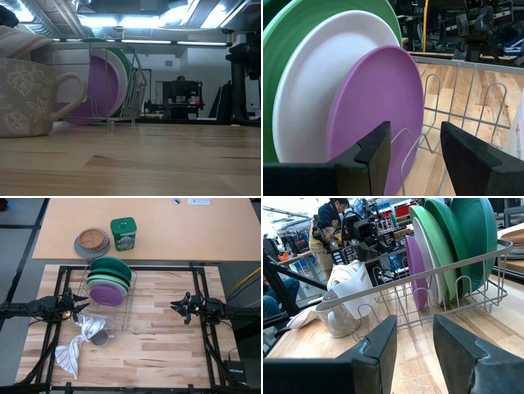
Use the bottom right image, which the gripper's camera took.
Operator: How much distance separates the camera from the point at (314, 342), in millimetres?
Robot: 496 millimetres.
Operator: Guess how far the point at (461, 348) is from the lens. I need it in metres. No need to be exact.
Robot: 0.07 metres.
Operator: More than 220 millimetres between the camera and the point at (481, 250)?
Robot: Yes.
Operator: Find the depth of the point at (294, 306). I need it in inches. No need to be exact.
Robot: 30 inches.
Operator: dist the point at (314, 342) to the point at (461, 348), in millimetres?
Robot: 506 millimetres.
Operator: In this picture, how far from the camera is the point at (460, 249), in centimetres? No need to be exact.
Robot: 32 centimetres.
